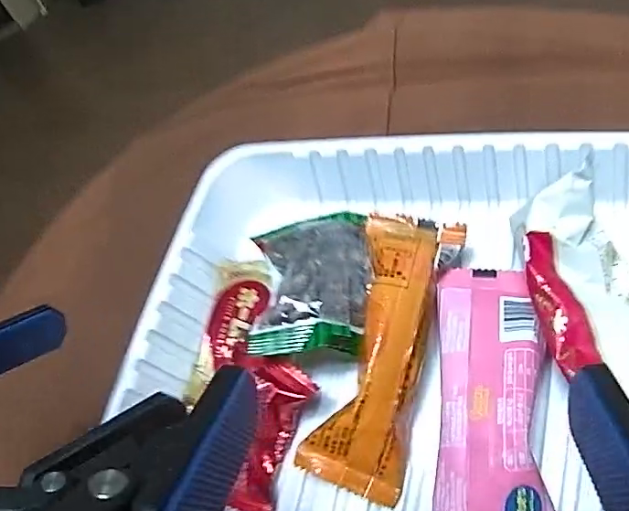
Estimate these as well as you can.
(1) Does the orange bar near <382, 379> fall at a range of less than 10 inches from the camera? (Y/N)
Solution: Y
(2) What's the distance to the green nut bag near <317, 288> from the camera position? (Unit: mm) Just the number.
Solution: 246
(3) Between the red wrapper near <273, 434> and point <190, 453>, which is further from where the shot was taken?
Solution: red wrapper near <273, 434>
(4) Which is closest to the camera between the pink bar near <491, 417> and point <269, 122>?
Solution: pink bar near <491, 417>
